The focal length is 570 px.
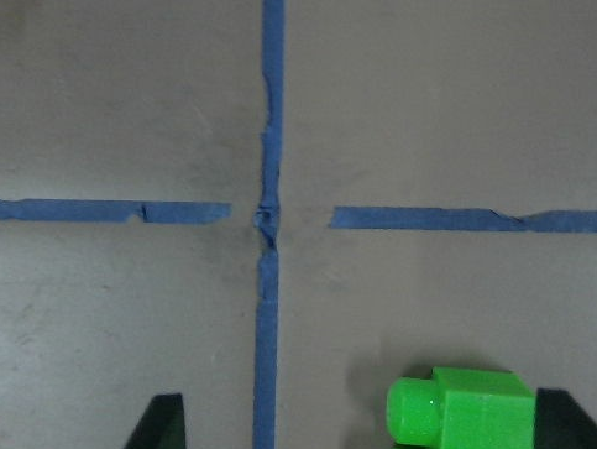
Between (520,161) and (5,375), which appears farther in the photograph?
(5,375)

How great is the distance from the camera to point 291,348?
0.871 feet

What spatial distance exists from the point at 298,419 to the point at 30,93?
0.192 meters

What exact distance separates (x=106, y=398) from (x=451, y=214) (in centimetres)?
17.9

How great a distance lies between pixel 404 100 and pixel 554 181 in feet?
0.248

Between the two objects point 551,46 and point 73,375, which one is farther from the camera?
point 73,375

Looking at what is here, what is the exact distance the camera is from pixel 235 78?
0.255 m

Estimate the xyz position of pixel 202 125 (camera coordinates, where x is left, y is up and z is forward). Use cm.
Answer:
(4.3, 4.5, 25.8)

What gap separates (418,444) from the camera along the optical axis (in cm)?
24.1

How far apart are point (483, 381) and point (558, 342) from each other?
0.042 meters

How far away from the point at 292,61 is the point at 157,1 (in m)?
0.066

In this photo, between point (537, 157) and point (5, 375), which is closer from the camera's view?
point (537, 157)

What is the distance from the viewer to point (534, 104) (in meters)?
0.250

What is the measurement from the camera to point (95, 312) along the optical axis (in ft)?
0.882

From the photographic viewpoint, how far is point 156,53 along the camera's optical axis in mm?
256

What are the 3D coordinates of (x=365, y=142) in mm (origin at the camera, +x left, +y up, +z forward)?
(-30, 37, 255)

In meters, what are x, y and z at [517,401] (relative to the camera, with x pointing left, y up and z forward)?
(-0.087, -0.070, 0.230)

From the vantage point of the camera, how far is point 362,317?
0.861 ft

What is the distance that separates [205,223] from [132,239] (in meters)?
0.034

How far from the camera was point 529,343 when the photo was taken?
0.259 metres

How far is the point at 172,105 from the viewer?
10.16 inches
